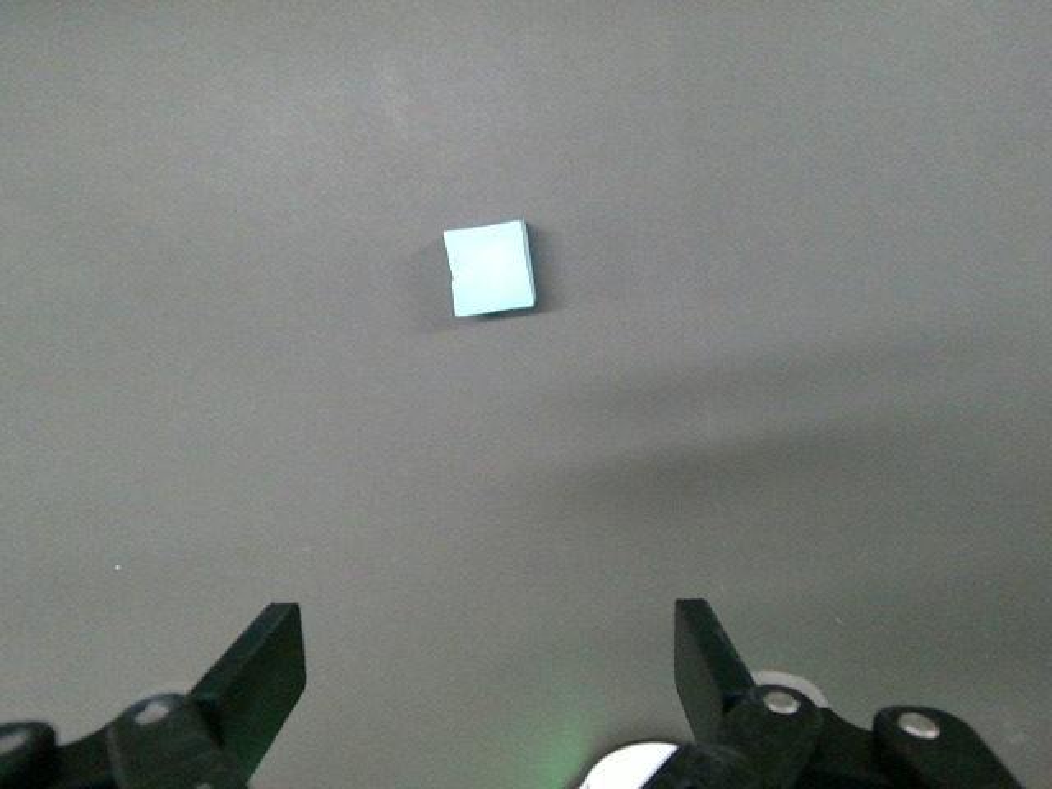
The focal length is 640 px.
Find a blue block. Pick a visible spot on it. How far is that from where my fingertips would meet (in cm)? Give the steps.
Where the fingertips would meet: pixel (491, 642), depth ≈ 16.4 cm
Blue block: pixel (490, 267), depth ≈ 45.9 cm
Forward = object depth - fingertip depth = 45.9 - 16.4 = 29.5 cm
Right of the fingertips ≈ -1.9 cm
Down from the fingertips ≈ -15.9 cm
Distance = √(forward² + right² + down²) = √(29.5² + (-1.9)² + (-15.9)²) = 33.6 cm
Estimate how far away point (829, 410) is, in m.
0.536
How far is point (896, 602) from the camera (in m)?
0.579
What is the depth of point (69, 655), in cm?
62.1
